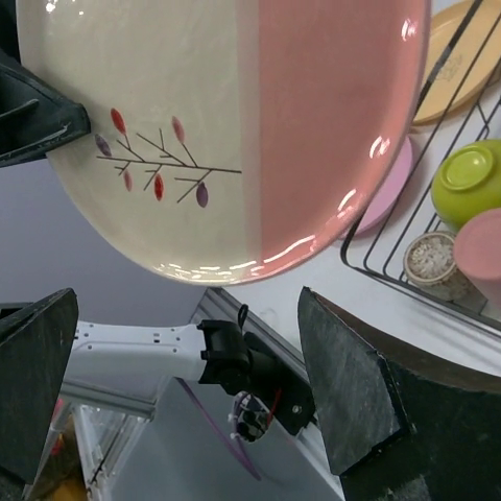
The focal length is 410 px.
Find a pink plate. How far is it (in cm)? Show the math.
Position in the image: (392, 187)
Endpoints: (367, 230), (412, 149)
Apparent size = sqrt((412 - 367)^2 + (230 - 149)^2) = 93 px
True size: about 12.8 cm
Distance from the camera = focal length * true size / apparent size = 410 * 12.8 / 93 = 56.4 cm
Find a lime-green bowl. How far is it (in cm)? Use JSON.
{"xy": [480, 177], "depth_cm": 40.5}
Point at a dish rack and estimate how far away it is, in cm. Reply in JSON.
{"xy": [495, 115], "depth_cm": 50.8}
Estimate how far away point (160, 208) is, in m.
0.207
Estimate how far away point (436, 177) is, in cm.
45.9
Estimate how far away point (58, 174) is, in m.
0.249
